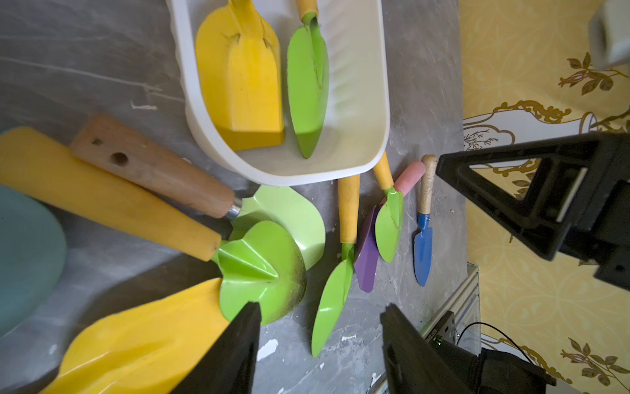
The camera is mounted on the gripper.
Query: In the horizontal range covered by the yellow shovel at (237, 45) and the purple shovel at (370, 260), is the yellow shovel at (237, 45) at the left or right end?
Result: left
Query: Would a rightward sideways sweep of the gripper, in the camera's view, be the direction that could clip the yellow shovel at (237, 45)?
Result: no
Query: Sideways bump of the green blade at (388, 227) with the gripper: trailing edge is right or left, camera view?
Result: left
Query: With a gradient filter shading the upper part of the frame, which of the green blade or the yellow shovel at (237, 45) receives heavier shading?
Result: the yellow shovel
